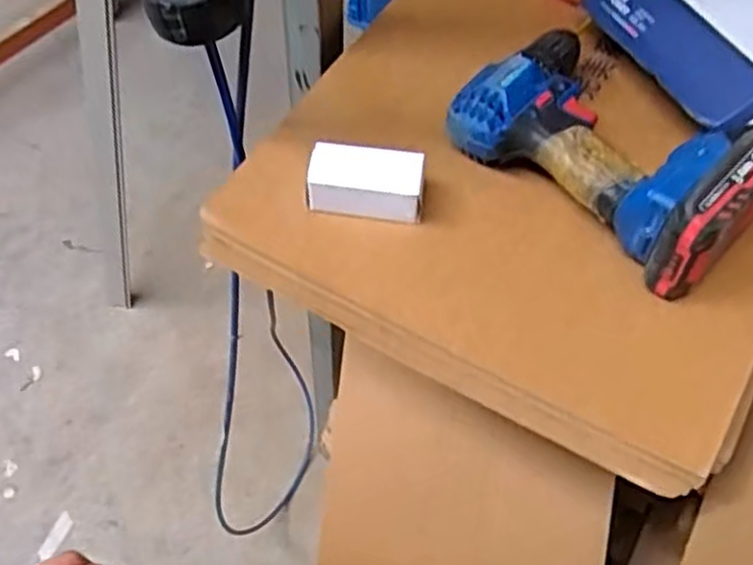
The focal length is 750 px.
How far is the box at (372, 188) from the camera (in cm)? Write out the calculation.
Endpoints: (306, 176), (423, 189)
Physical span ~ 8.9 cm
Span in the image = sqrt((423 - 306)**2 + (189 - 176)**2) = 118 px
Depth = focal length * physical span / span in the image = 750 * 8.9 / 118 = 56.6 cm
